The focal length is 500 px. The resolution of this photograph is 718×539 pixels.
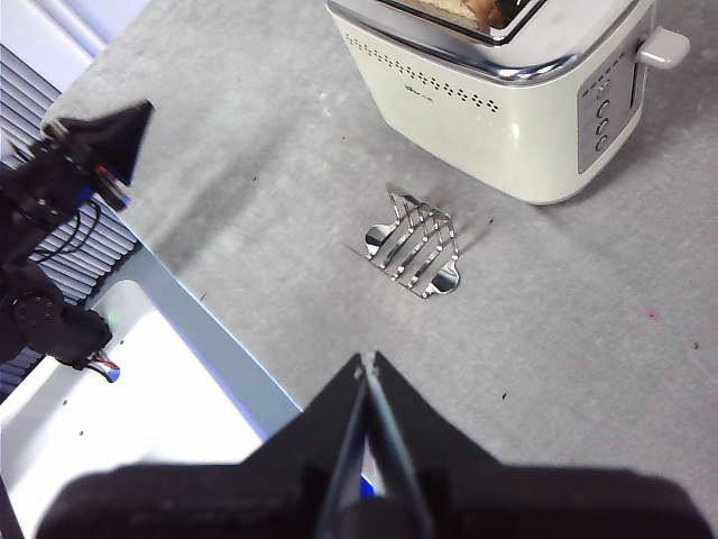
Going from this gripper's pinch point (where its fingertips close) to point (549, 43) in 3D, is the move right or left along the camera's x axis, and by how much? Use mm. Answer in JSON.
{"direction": "right", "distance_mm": 112}

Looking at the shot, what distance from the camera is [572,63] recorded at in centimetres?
31.4

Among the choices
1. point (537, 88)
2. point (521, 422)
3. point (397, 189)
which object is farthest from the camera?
point (397, 189)

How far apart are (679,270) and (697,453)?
140mm

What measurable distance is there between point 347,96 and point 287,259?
0.22 meters

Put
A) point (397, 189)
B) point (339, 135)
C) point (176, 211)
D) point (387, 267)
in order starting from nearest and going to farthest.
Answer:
point (387, 267)
point (397, 189)
point (339, 135)
point (176, 211)

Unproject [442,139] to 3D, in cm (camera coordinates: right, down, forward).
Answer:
(6.9, -11.8, 46.7)

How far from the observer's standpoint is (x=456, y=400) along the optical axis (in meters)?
0.43

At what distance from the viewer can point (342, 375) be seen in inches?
4.43

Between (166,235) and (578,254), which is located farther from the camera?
(166,235)

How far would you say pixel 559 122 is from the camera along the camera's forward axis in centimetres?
35.5

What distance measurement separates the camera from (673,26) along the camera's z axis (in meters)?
0.50

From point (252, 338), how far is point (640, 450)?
14.12 inches

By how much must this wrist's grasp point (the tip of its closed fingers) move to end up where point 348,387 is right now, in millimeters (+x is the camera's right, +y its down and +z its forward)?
(-5, -5, -18)

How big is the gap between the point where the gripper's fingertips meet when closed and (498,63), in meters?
0.27

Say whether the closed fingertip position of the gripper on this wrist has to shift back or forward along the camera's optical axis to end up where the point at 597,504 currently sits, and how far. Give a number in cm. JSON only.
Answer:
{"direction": "back", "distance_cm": 7.0}

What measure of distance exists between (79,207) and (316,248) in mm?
237

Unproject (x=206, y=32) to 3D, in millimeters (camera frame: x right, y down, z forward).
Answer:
(-244, -358, 772)

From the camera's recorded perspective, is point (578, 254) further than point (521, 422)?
Yes

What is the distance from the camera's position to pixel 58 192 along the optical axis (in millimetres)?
472

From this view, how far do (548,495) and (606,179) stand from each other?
0.46 meters

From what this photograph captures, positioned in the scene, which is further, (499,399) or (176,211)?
(176,211)

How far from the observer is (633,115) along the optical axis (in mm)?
422

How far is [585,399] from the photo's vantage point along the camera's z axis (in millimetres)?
395

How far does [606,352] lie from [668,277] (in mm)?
79

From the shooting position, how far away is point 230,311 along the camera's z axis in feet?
1.80

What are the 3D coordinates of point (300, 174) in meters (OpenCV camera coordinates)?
(-0.080, -0.109, 0.593)
